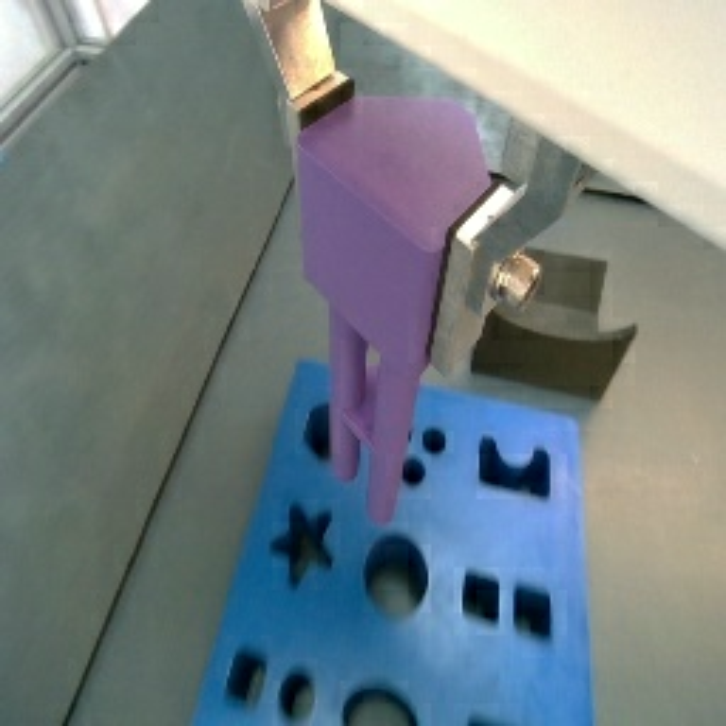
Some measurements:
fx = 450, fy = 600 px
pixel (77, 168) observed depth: 36 centimeters
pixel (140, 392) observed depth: 38 centimeters
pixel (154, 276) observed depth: 40 centimeters
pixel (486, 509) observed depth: 31 centimeters
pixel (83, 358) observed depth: 34 centimeters
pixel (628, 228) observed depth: 50 centimeters
